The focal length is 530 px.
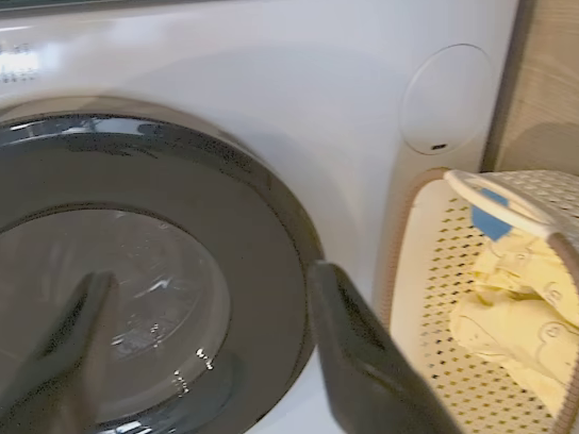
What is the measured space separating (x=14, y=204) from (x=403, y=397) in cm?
40.1

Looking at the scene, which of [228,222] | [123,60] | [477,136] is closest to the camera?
[123,60]

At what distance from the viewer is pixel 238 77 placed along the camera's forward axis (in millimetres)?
450

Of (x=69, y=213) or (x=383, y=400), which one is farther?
(x=69, y=213)

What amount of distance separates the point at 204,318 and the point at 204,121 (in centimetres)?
23.4

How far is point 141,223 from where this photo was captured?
48.3cm

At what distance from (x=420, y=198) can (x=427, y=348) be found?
196 millimetres

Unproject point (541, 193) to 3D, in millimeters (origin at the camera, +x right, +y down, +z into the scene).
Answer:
(204, -20, 456)

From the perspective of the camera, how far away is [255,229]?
0.483 meters

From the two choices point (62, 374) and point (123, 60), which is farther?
point (123, 60)

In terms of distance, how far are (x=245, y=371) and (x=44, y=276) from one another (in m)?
0.244

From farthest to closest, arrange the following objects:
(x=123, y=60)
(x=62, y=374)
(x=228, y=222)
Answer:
(x=228, y=222), (x=123, y=60), (x=62, y=374)

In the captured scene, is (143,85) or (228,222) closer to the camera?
(143,85)

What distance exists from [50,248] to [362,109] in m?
0.325

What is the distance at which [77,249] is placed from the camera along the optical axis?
1.561 ft

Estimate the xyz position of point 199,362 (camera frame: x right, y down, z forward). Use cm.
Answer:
(-10.4, 16.7, 59.0)

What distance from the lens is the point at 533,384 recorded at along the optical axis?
55.8 centimetres

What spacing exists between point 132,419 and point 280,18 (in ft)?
1.537

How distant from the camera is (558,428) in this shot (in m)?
0.407

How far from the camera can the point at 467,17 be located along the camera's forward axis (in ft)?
1.684

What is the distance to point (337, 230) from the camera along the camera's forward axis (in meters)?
0.574

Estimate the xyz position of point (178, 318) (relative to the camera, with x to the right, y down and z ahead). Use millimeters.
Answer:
(-126, 115, 576)

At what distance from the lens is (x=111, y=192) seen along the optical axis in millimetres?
423
